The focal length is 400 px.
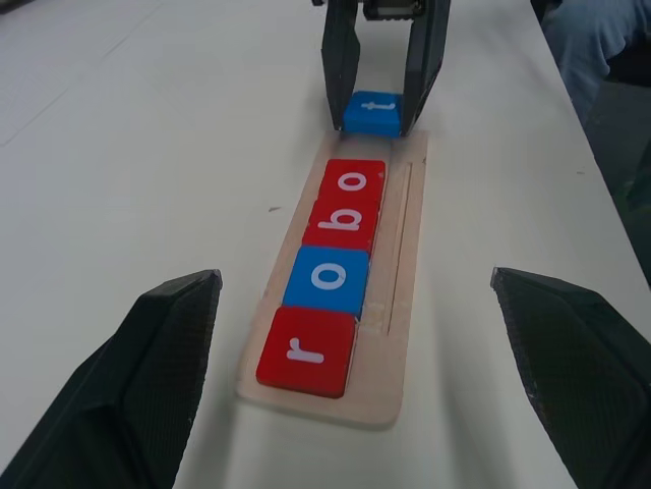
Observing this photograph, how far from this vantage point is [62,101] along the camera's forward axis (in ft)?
0.990

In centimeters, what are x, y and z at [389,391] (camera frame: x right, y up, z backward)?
(2.2, -5.0, -13.7)

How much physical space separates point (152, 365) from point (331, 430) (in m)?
0.084

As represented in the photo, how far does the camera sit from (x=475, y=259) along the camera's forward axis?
0.172 meters

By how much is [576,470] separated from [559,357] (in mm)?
20

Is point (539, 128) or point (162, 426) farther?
point (539, 128)

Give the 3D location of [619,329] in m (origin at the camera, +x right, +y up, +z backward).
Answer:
(0.050, -0.014, -0.067)

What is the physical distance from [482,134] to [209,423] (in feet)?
0.655

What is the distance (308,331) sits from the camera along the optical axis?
0.144m

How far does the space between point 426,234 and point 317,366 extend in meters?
0.082

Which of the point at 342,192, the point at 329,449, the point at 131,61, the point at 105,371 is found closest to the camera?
the point at 105,371

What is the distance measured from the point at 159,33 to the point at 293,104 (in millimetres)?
200

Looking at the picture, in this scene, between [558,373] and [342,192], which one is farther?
[342,192]

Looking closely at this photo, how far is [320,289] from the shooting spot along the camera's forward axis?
0.508 ft

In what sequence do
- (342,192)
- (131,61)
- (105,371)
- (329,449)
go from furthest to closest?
(131,61)
(342,192)
(329,449)
(105,371)

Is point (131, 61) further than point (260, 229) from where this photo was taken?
Yes

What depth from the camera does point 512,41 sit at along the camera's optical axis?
29.4 cm

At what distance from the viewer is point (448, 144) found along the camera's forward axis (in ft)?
0.735

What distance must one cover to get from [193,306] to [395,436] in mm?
83

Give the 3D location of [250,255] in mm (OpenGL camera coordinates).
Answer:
(-34, -4, -185)

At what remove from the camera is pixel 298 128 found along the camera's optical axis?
246 millimetres

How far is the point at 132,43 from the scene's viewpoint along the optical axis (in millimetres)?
362

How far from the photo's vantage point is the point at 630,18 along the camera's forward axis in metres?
0.797
